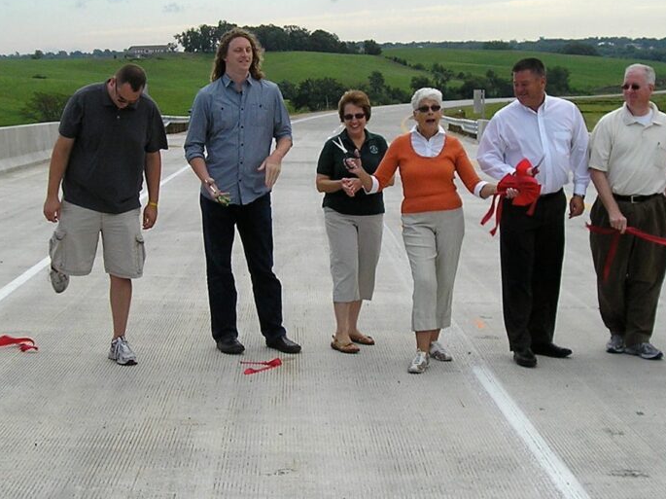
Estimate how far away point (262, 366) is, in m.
7.727
